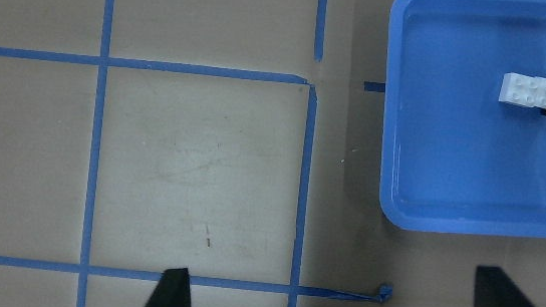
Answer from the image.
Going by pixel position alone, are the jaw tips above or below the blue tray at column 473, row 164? The jaw tips appear below the blue tray at column 473, row 164 in the picture.
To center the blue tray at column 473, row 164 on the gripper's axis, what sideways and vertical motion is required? It's 18.5 cm right and 4.8 cm down.
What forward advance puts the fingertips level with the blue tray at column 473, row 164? That'd be 36.1 cm.
